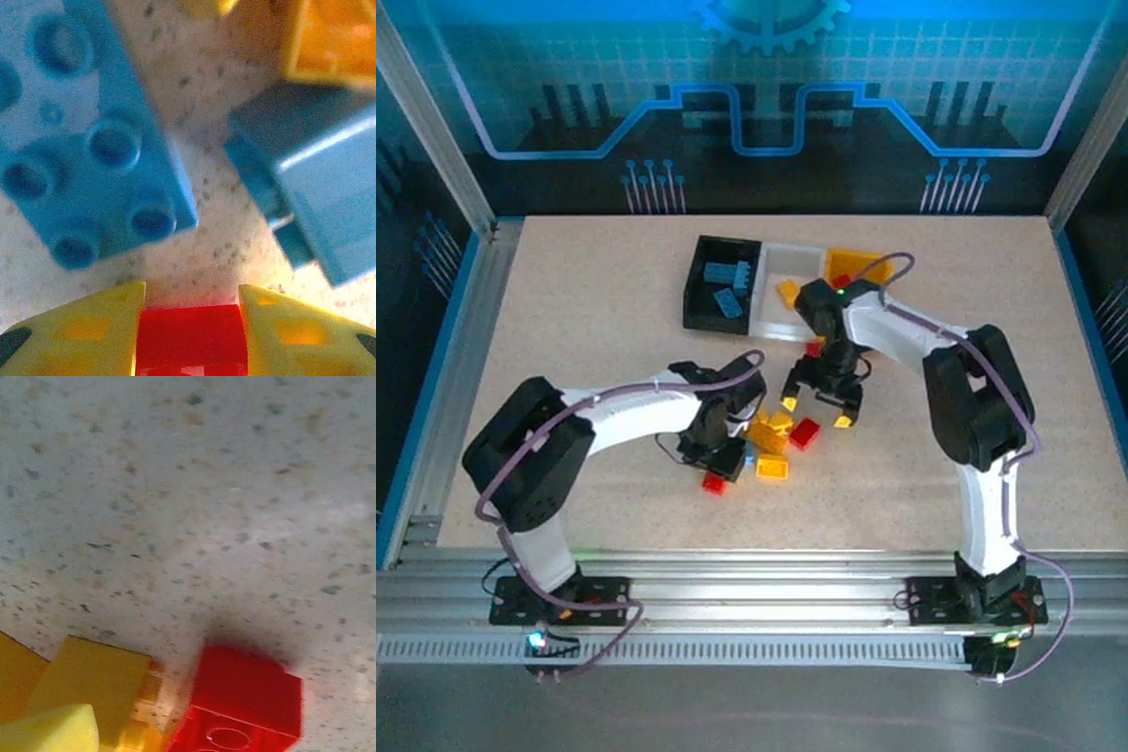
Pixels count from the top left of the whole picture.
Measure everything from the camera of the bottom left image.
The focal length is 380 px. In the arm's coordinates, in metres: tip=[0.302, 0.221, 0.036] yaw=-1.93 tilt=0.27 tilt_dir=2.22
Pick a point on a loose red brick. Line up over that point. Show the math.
Loose red brick: at (236, 718)
Where the gripper would land: (243, 687)
Error right in the picture ≈ -0.001 m
Error up in the picture ≈ -0.004 m
Picture right, in the arm's axes = (cos(yaw), sin(yaw)) = (cos(-1.93), sin(-1.93)) = (-0.352, -0.936)
Picture up, in the arm's axes = (-sin(yaw), cos(yaw)) = (0.936, -0.352)
Move = error right × picture right + error up × picture up = -0.001 × (-0.352, -0.936) + (-0.004) × (0.936, -0.352) = (-0.003, 0.002) m
Target = tip + move = (0.302, 0.221) + (-0.003, 0.002) = (0.299, 0.223) m
Length of the move = √((-0.003)² + 0.002²) = 0.004 m
Lined up already (within 0.02 m)? 0.004 < 0.02, so yes
